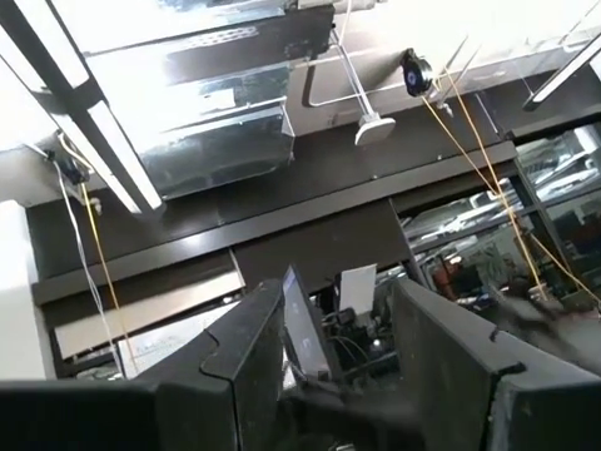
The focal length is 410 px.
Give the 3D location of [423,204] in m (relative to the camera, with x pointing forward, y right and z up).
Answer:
(3.905, 1.196, 0.201)

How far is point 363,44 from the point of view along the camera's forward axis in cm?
315.8

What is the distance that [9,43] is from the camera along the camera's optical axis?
1183 millimetres

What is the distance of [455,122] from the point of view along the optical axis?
13.809ft

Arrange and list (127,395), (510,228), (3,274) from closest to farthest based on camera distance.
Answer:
(127,395)
(3,274)
(510,228)

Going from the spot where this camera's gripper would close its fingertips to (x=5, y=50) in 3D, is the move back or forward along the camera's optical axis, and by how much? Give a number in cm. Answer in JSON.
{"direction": "forward", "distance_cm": 109.4}

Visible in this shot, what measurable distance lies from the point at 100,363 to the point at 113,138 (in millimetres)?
2317

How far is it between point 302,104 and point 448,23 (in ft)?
4.453

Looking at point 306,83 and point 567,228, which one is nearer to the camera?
point 306,83

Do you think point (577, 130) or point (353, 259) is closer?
point (353, 259)

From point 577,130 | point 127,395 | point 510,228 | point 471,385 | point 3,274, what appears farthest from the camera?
point 577,130

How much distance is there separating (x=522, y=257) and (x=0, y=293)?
4.538 m

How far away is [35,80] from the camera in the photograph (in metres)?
1.334

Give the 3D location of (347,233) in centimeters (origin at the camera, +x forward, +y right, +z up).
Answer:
(370.9, 43.2, -7.4)

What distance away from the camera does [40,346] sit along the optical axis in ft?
10.364

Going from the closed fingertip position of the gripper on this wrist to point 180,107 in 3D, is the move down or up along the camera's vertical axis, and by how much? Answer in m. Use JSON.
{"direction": "up", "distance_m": 0.763}

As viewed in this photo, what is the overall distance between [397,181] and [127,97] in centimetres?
250.8

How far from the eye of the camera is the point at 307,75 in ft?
10.678

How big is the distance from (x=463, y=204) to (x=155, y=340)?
306.8cm

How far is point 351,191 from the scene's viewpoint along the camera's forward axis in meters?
3.818

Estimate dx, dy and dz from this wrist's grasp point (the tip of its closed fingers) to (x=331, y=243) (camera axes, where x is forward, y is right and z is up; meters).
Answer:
(3.560, 0.268, -0.145)

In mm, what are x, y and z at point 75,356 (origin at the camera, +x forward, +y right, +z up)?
(3327, -1847, -1076)

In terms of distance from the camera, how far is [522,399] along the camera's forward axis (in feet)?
0.172

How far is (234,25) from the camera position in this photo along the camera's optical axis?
216.4cm

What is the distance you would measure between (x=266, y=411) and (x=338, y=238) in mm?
3625

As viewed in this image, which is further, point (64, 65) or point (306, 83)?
point (306, 83)

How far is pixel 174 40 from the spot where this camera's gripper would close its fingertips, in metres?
2.330
